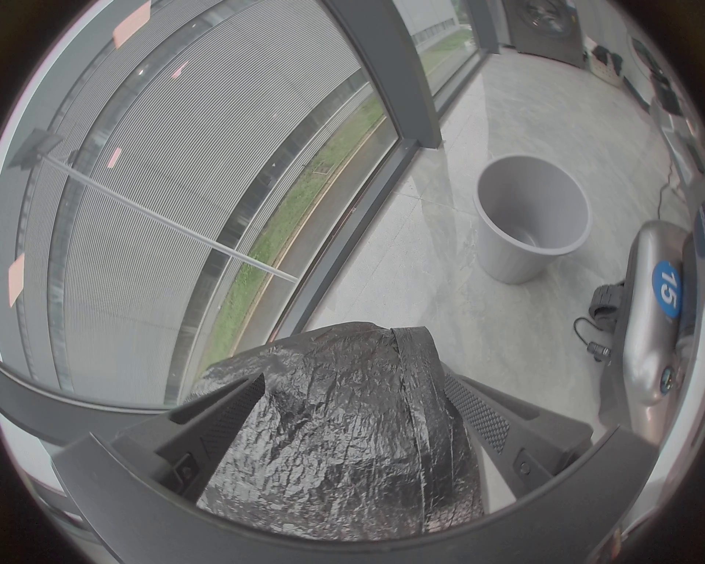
Input: Can you estimate how far point <330, 172> is from point <279, 199> (inches)?
Output: 8
Input: Farther one, point <481, 270> or point <330, 172>?
Output: point <330, 172>
Input: What's the z-distance of point <248, 346> from the camera (inches)?
Output: 24
Input: How far away does point <209, 142> sit from the point where this was shot (inches)?
Output: 11
Input: Give me the range from the camera to point <279, 199>. (in inches)
Output: 19
Input: Along the viewing direction, how far away is point <422, 156> (inches)?
Output: 26
